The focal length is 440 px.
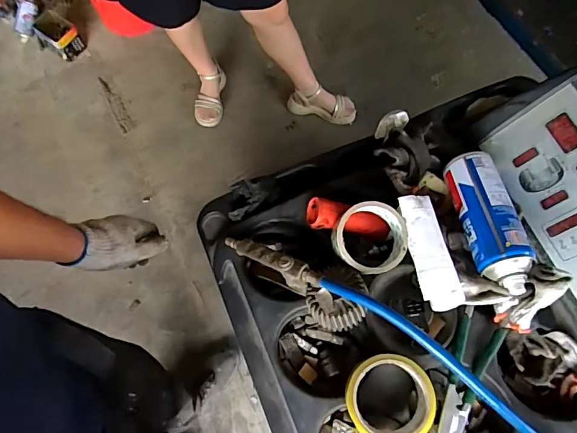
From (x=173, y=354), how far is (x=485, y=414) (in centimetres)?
97.0

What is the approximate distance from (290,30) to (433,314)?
1.047 m

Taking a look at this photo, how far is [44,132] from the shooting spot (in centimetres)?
162.8

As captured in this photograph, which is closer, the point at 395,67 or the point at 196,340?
the point at 196,340

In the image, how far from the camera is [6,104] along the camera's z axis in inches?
64.92

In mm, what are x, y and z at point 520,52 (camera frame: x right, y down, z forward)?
(972, -686, 1829)

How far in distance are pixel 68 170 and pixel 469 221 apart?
4.877ft

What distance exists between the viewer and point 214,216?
645mm

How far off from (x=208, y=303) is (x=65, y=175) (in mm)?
736

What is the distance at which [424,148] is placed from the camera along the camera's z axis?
0.595 m

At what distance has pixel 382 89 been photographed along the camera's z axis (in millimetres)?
1752

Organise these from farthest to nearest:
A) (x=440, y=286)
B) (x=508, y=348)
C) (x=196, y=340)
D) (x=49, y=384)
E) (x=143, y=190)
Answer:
(x=143, y=190) → (x=196, y=340) → (x=508, y=348) → (x=440, y=286) → (x=49, y=384)

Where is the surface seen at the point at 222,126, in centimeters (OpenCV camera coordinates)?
(-24.6, -33.9, 163.8)

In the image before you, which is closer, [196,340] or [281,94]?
[196,340]

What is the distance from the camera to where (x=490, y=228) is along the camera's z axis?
1.710 feet

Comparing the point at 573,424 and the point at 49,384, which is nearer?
the point at 49,384

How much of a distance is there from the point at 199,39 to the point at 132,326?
0.947 meters

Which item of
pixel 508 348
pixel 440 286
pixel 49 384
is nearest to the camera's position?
pixel 49 384

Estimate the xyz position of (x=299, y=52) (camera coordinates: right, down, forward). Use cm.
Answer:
(3.4, -52.0, 138.6)

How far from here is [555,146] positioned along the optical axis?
0.559 m

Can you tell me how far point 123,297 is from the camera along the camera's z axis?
1360mm

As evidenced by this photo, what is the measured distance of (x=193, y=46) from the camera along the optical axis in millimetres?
1472

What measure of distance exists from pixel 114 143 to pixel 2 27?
0.742 m
